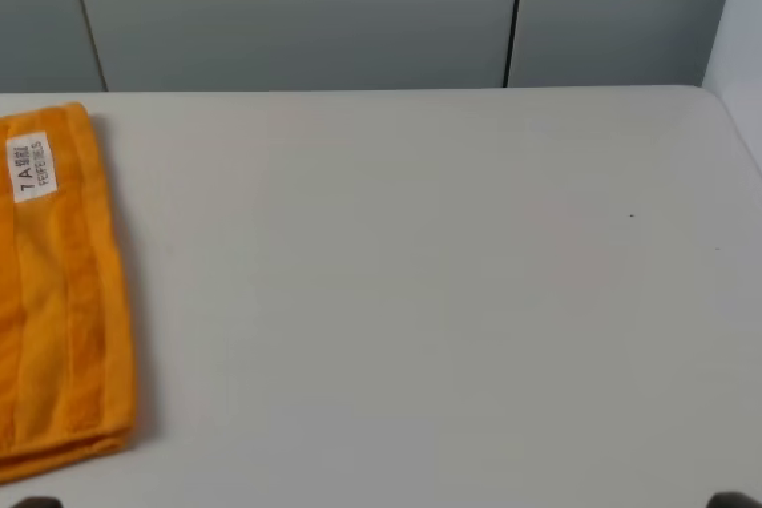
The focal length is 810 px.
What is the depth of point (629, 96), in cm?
63.3
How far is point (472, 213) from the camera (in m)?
0.542
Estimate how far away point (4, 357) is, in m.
0.452
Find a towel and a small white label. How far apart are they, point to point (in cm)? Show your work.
Towel: pixel (32, 370), depth ≈ 44.6 cm
Small white label: pixel (29, 156), depth ≈ 56.4 cm
Offset in the image plane ≈ 14.8 cm
Depth offset = 56.4 − 44.6 = 11.8 cm
Straight-line distance = √(offset in the image plane² + depth offset²) = √(14.8² + 11.8²) = 18.9 cm
